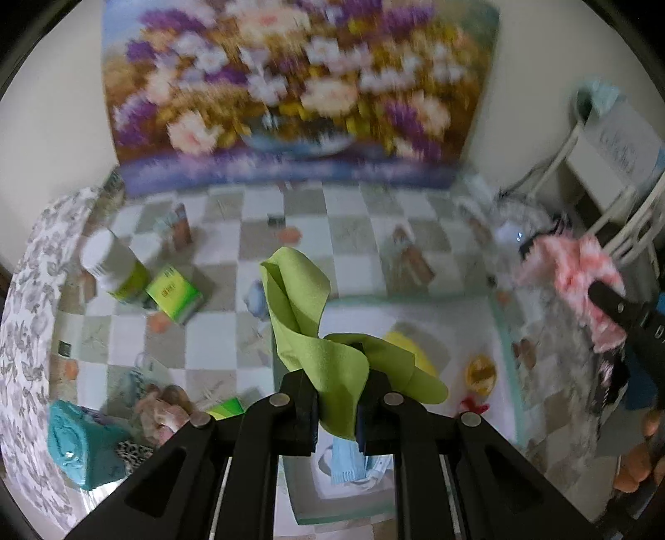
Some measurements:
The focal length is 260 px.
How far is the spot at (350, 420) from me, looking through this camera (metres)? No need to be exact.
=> 0.09
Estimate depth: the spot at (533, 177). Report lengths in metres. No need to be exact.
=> 0.48
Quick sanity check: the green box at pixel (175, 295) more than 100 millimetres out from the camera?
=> Yes
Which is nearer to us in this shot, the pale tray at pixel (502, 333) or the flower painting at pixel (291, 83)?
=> flower painting
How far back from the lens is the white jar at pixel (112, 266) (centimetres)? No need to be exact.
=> 19
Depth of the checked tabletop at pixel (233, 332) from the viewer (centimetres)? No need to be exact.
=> 27
